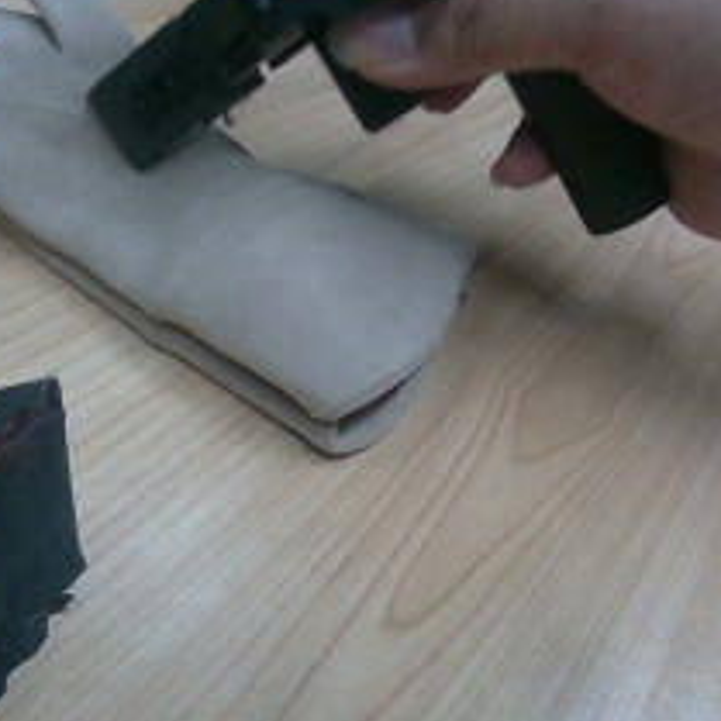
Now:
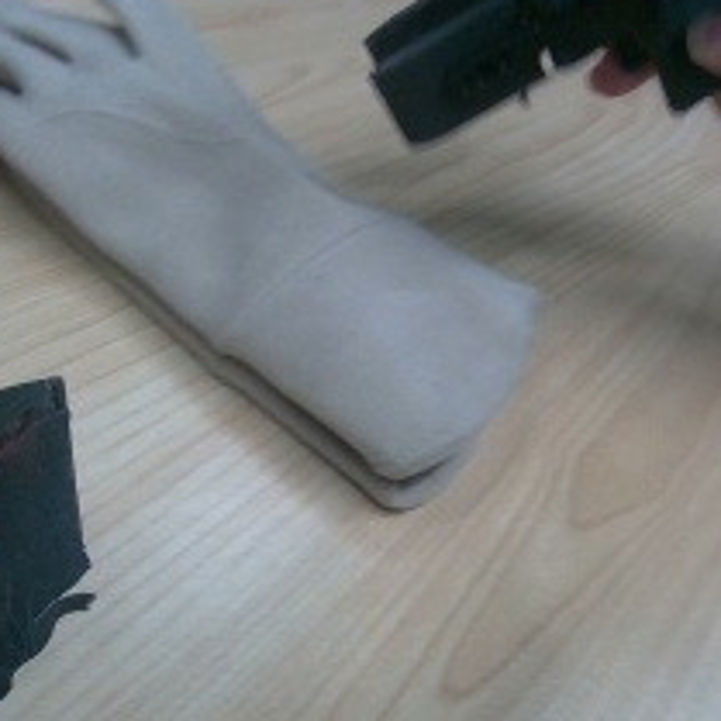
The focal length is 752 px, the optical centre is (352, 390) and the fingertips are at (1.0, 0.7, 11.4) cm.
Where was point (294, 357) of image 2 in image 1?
[223, 311]
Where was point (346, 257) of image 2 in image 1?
[269, 214]
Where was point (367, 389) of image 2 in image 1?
[300, 340]
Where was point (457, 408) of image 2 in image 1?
[388, 347]
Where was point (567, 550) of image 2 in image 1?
[511, 483]
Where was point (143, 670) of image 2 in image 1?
[85, 623]
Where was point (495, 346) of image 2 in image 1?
[424, 290]
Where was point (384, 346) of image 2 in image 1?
[311, 294]
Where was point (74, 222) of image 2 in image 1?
[5, 209]
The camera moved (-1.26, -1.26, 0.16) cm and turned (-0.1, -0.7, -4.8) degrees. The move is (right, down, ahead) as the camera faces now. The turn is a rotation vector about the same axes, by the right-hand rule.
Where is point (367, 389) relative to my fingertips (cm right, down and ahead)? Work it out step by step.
In image 1: (300, 340)
Lens distortion: small
Without the rotation = (300, 340) rotated by (0.1, 0.7, 4.8) degrees = (314, 335)
Parallax in y = 335 − 389 = -54 px
Pixels from centre = 335 − 390 = -55 px
Depth = (focal length × move down − pixels from centre × move ahead) / parallax = (752 × (-1.26) − (-55) × 0.16) / (-54) = (-947.52 − (-8.8)) / (-54) = -938.72 / (-54) = 17.4 cm
Right of the camera = (x − centre x) × depth / focal length = (367 − 352) × 17.4 / 752 = 0.3 cm
Down from the camera = (y − centre y) × depth / focal length = (389 − 390) × 17.4 / 752 = 0.0 cm
From the fingertips = (right, down, depth) − fingertips = (0.3, 0.0, 17.4) − (1.0, 0.7, 11.4) = (-0.7, -0.7, 6.0) cm
Is that point where the fingertips would close? no
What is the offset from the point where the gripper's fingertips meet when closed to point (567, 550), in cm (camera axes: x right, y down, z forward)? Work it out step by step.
In image 1: (511, 483)
Lens distortion: small
Without the rotation = (511, 483) rotated by (0.1, 0.7, 4.8) degrees = (512, 495)
Parallax in x = 512 − 567 = -55 px
Pixels from centre = 512 − 352 = 160 px
Depth = (focal length × move right − pixels from centre × move ahead) / parallax = (752 × (-1.26) − 160 × 0.16) / (-55) = (-947.52 − 25.6) / (-55) = -973.12 / (-55) = 17.7 cm
Right of the camera = (x − centre x) × depth / focal length = (567 − 352) × 17.7 / 752 = 5.1 cm
Down from the camera = (y − centre y) × depth / focal length = (550 − 390) × 17.7 / 752 = 3.8 cm
From the fingertips = (right, down, depth) − fingertips = (5.1, 3.8, 17.7) − (1.0, 0.7, 11.4) = (4.1, 3.1, 6.3) cm
Is that point where the fingertips would close? no
